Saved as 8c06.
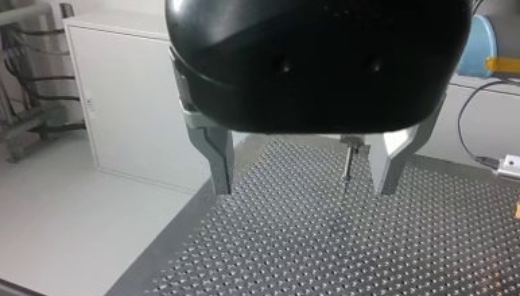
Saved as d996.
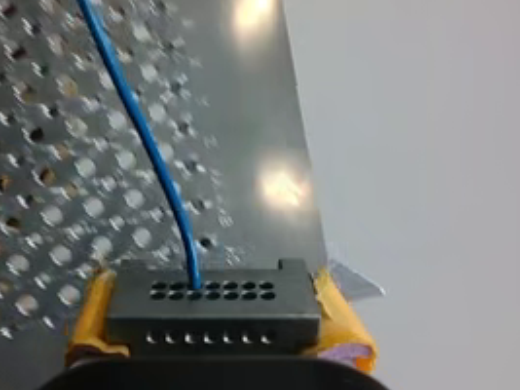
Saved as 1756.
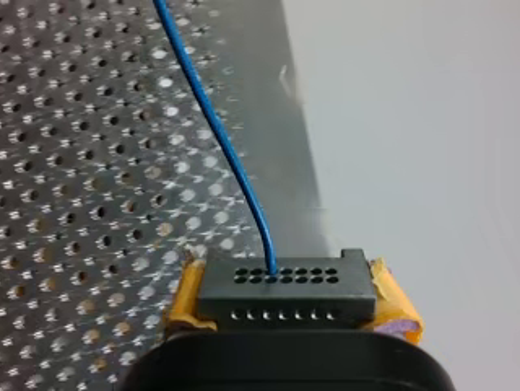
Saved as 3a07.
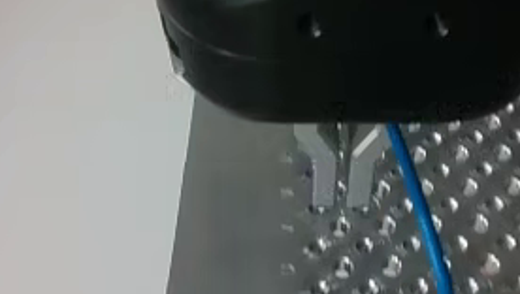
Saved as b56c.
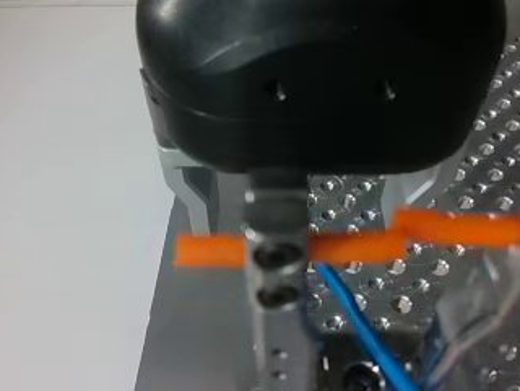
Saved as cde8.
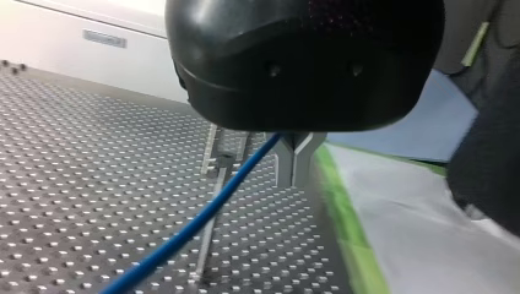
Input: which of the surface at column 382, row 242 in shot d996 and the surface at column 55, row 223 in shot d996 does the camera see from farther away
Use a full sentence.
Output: Of the surface at column 382, row 242 in shot d996 and the surface at column 55, row 223 in shot d996, the camera is farther from the surface at column 382, row 242 in shot d996.
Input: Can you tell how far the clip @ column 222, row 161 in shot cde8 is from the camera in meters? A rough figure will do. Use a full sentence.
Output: From the lens, the clip @ column 222, row 161 in shot cde8 is about 0.3 m away.
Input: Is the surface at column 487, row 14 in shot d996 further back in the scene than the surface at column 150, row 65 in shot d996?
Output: Yep
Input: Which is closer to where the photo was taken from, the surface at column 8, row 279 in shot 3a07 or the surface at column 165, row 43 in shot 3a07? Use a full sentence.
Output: Of the two, the surface at column 8, row 279 in shot 3a07 and the surface at column 165, row 43 in shot 3a07, the one nearest the camera is the surface at column 8, row 279 in shot 3a07.
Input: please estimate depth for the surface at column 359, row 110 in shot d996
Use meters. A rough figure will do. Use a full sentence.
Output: The distance from the camera to the surface at column 359, row 110 in shot d996 comes out to 0.3 m.
